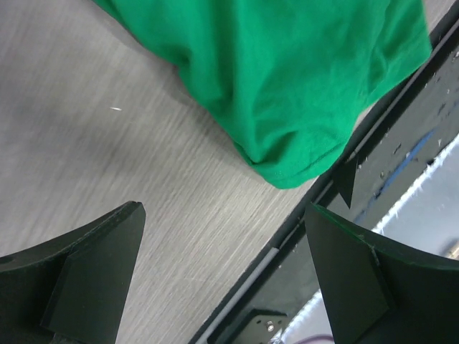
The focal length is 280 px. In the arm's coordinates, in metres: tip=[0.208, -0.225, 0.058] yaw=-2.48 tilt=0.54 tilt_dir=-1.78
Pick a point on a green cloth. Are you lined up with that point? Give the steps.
Green cloth: at (285, 72)
Where the gripper would land: (194, 168)
Offset right in the picture: about 0.044 m
Offset up in the picture: about 0.062 m
Picture right, in the arm's axes = (cos(yaw), sin(yaw)) = (cos(-2.48), sin(-2.48)) = (-0.789, -0.614)
Picture up, in the arm's axes = (-sin(yaw), cos(yaw)) = (0.614, -0.789)
Move = offset right * picture right + offset up * picture up = 0.044 * (-0.789, -0.614) + 0.062 * (0.614, -0.789) = (0.003, -0.076) m
Target = tip + move = (0.208, -0.225) + (0.003, -0.076) = (0.211, -0.301) m
Distance to move = sqrt(0.003^2 + (-0.076)^2) = 0.076 m
Lined up (within 0.02 m)? 0.076 >= 0.02, so no
